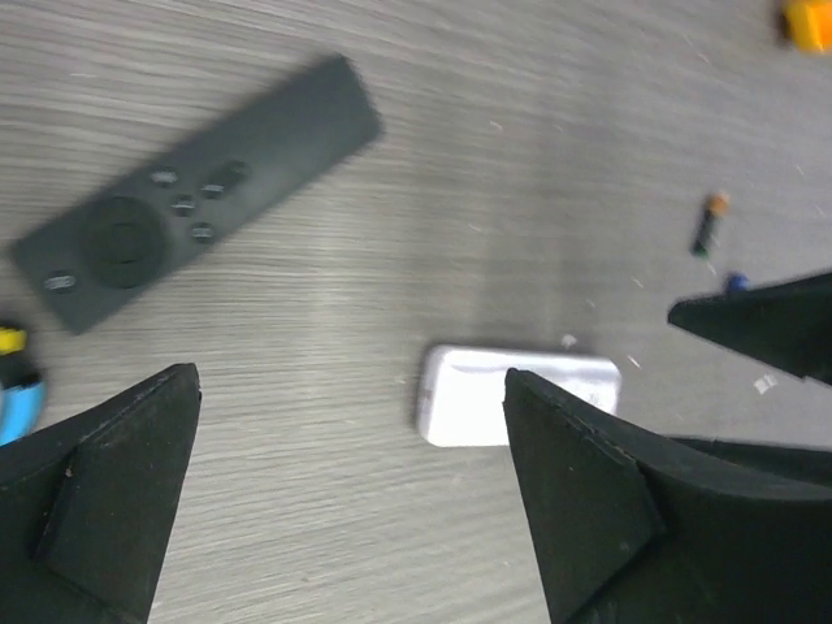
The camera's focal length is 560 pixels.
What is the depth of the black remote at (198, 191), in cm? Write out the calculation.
Physical size ≈ 14.6 cm
Edge pixels: (39, 293), (362, 88)
Apparent size = sqrt((362 - 39)^2 + (293 - 88)^2) = 383 px
Depth = focal length * physical size / apparent size = 560 * 14.6 / 383 = 21.3 cm
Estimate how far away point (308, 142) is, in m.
0.226
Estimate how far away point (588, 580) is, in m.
0.098
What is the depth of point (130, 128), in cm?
20.6
